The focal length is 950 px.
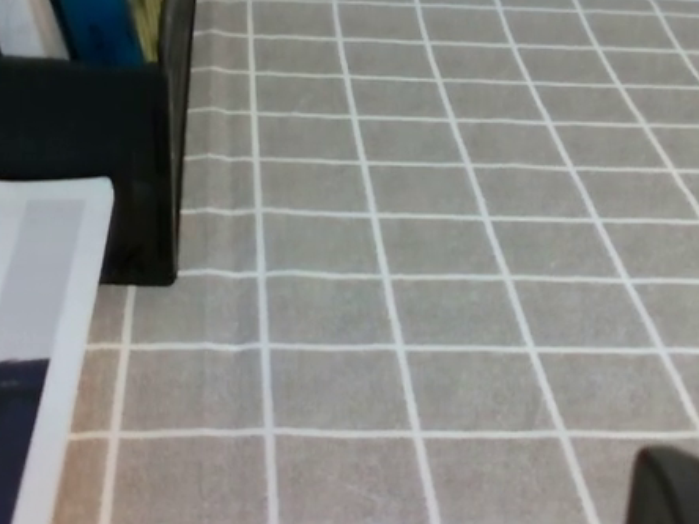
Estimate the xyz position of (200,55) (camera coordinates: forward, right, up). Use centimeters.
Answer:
(49.7, -7.8, 10.8)

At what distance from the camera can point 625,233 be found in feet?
1.369

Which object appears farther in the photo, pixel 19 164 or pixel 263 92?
pixel 263 92

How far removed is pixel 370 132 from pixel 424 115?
3.4 centimetres

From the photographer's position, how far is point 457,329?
0.359 metres

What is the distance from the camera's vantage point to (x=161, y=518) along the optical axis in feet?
0.925

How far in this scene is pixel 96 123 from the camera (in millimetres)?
305

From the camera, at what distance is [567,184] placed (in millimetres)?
442

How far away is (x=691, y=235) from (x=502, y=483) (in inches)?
6.81

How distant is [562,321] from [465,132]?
134mm

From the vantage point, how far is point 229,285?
363mm

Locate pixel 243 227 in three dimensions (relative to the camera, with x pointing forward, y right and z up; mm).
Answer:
(391, -44, 14)

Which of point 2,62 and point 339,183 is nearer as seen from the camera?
point 2,62

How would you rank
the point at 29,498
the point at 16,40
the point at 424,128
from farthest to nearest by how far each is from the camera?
the point at 424,128
the point at 16,40
the point at 29,498

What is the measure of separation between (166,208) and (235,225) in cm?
6.3

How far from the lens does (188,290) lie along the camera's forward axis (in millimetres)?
358

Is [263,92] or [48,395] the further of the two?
[263,92]

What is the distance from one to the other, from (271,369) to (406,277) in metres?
0.075

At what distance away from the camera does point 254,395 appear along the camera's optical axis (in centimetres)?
32.2

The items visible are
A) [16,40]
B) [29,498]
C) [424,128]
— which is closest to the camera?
[29,498]

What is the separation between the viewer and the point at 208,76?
1.579 feet

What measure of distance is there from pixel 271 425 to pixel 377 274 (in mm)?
89

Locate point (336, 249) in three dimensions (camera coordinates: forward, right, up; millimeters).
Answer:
(387, -5, 5)
